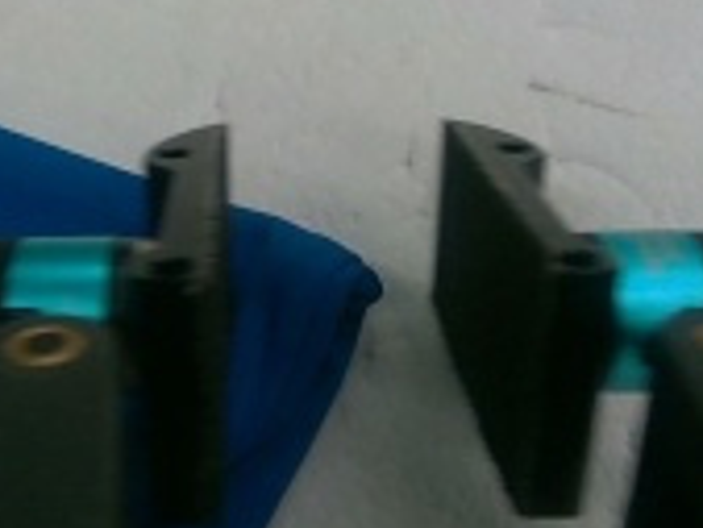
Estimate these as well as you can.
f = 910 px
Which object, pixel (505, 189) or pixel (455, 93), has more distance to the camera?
pixel (455, 93)

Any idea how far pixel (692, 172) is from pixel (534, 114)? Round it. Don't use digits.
two centimetres

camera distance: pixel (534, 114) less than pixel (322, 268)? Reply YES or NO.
NO

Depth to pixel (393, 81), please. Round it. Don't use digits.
thirteen centimetres

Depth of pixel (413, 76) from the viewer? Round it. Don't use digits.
thirteen centimetres

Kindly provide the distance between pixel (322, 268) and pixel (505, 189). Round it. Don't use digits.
three centimetres

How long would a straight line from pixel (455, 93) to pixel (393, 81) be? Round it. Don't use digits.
one centimetre

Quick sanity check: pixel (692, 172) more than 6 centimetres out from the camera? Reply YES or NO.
YES

